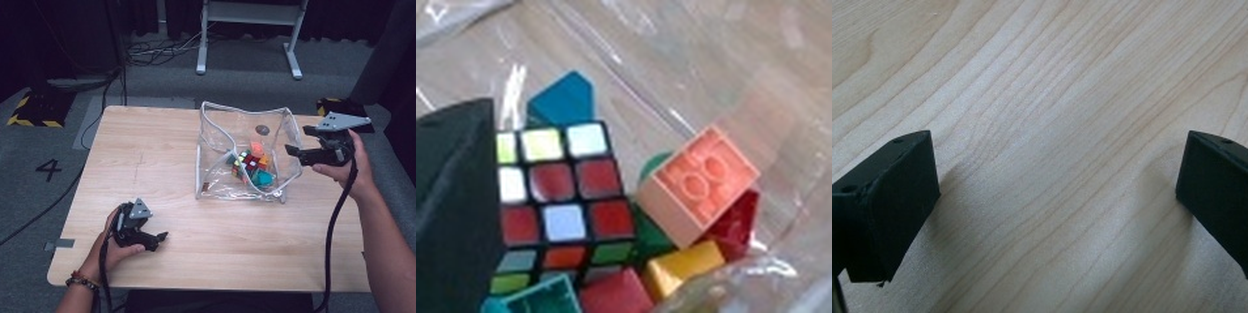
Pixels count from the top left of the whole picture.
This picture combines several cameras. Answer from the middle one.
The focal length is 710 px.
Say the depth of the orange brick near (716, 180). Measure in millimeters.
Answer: 309 millimeters.
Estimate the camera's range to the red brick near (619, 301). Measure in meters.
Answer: 0.286 meters.
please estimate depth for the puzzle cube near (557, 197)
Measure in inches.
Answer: 10.9 inches.
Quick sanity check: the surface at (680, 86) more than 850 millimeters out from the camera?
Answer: No.
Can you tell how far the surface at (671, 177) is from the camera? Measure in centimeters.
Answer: 30.7 centimeters.
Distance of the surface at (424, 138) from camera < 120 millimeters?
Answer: Yes.
